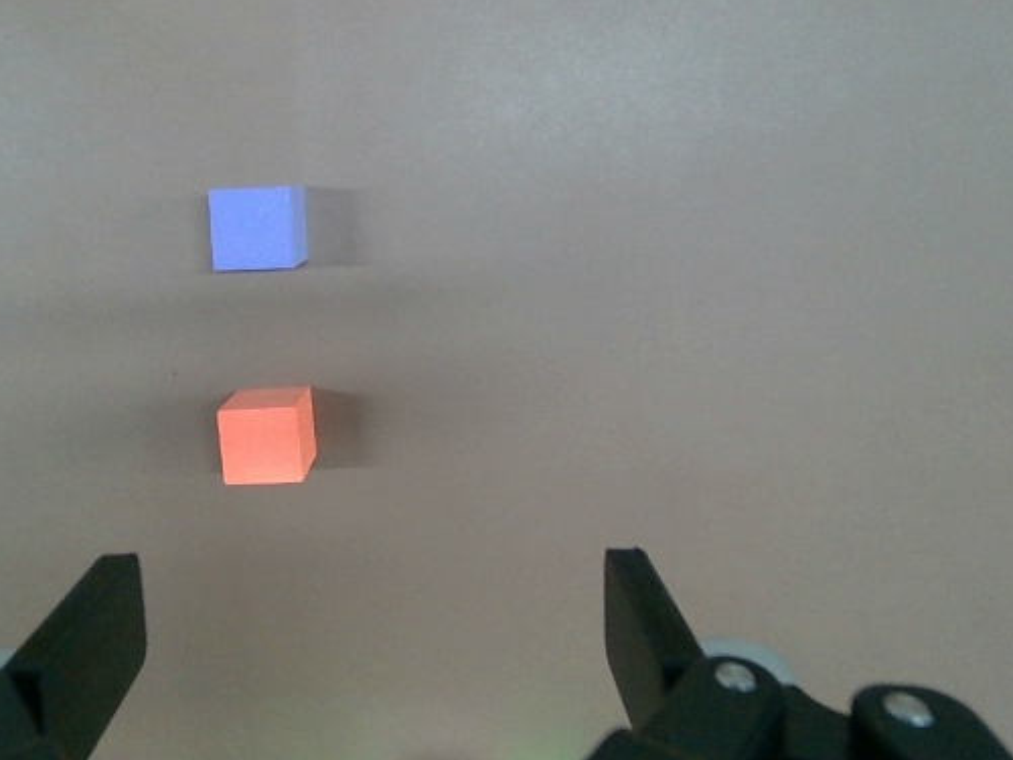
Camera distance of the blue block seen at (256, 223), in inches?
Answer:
22.5 inches
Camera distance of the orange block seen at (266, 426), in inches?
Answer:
23.5 inches
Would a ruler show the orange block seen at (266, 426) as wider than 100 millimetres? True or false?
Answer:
False
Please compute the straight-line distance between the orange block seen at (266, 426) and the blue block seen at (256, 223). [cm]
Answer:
15.5 centimetres
